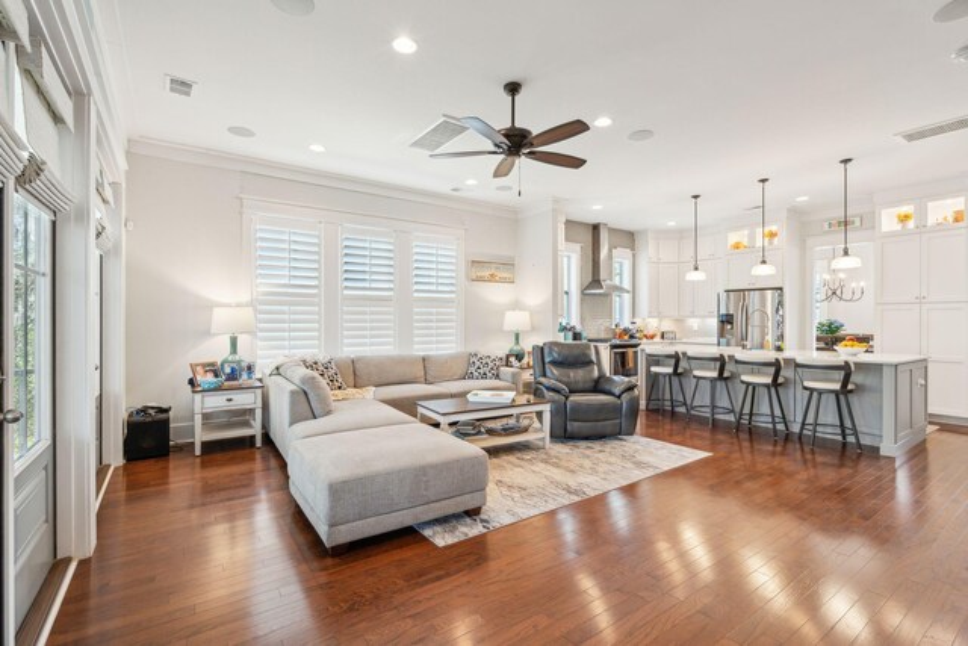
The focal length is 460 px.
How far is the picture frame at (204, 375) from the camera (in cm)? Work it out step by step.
Edge pixels: (191, 379), (224, 379)
Actual size ≈ 33.9 cm
Size in the image = 224 − 191 = 33 px
Depth = focal length × actual size / size in the image = 460 × 33.9 / 33 = 472.5 cm
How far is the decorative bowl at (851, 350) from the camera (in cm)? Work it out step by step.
Edge pixels: (835, 349), (867, 351)
Actual size ≈ 35.7 cm
Size in the image = √((867 − 835)² + (351 − 349)²) = 32 px
Depth = focal length × actual size / size in the image = 460 × 35.7 / 32 = 513.2 cm
